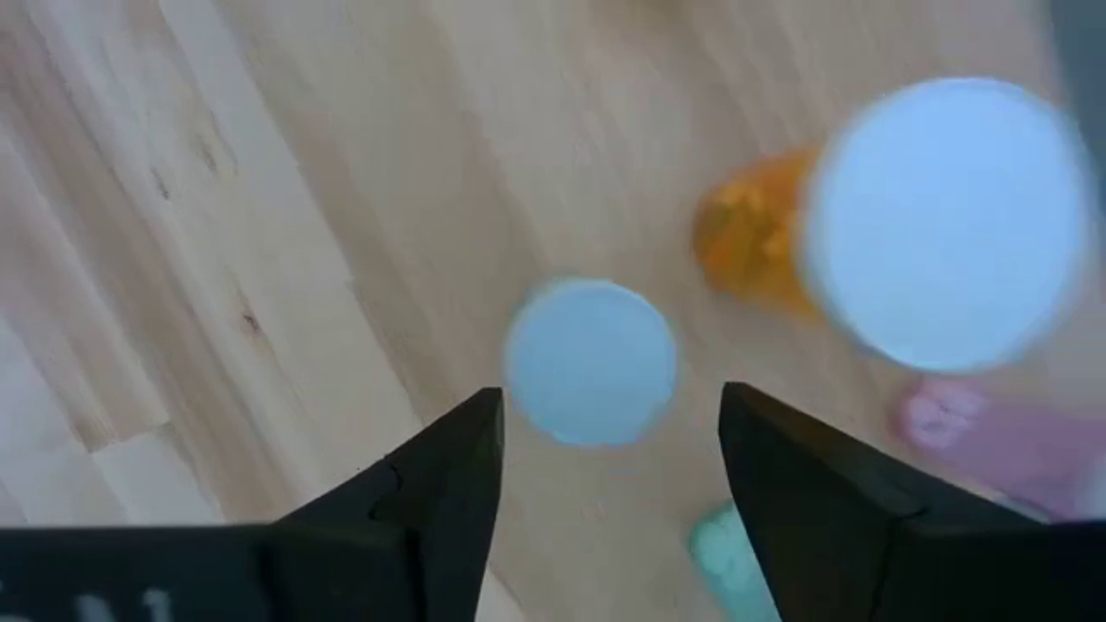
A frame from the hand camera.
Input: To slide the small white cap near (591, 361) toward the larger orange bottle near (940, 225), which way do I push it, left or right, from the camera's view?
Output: right
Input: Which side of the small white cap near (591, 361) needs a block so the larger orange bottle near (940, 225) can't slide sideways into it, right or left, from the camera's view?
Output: right
